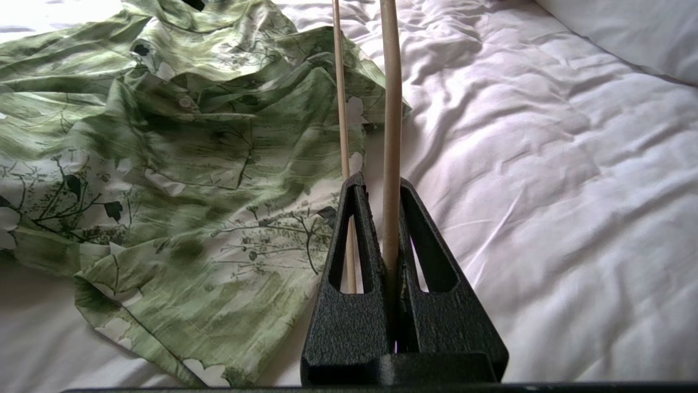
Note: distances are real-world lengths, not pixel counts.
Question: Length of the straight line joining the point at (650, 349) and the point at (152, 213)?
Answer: 47.7 cm.

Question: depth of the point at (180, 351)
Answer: 26.4 cm.

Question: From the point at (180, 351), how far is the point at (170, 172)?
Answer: 18.9 cm.

